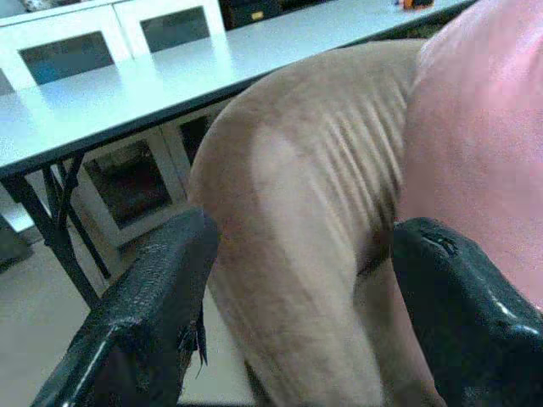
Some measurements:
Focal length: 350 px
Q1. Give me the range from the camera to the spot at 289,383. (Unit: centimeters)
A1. 33 centimeters.

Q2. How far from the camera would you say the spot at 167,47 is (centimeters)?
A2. 107 centimeters.

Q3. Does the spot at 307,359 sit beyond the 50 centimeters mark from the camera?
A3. no

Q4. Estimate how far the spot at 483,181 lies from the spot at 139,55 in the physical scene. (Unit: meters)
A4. Somewhere around 1.05 meters.

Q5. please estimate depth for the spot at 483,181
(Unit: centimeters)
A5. Roughly 26 centimeters from the viewpoint.

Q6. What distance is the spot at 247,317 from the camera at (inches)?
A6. Depth: 13 inches.

